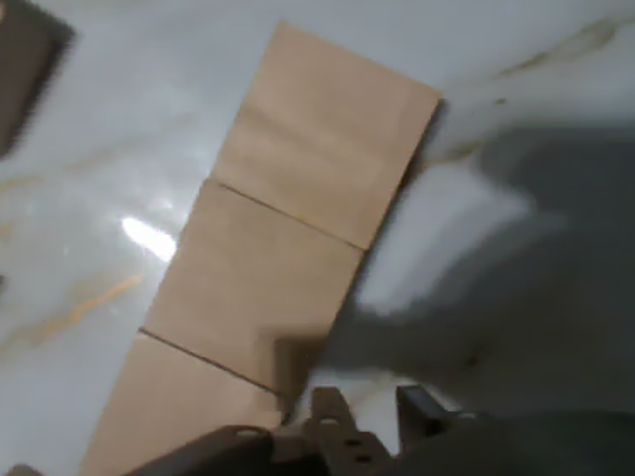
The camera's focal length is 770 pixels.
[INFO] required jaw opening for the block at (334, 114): 5.9cm
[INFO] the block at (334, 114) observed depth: 26.0cm
